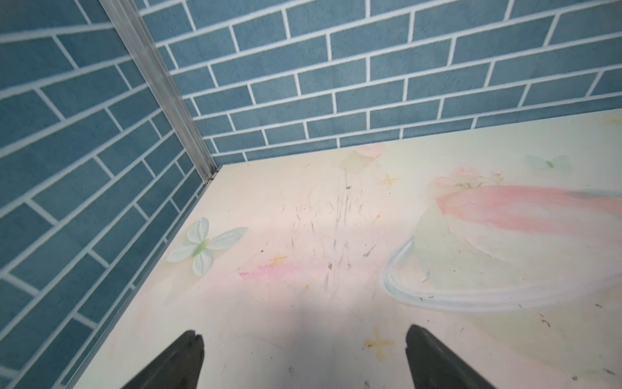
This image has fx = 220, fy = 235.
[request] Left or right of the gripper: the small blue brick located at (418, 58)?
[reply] Right.
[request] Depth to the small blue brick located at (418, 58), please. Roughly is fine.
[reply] Approximately 34 centimeters.
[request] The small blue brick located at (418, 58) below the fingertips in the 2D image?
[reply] No.
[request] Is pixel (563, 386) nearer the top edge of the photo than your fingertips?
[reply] No.
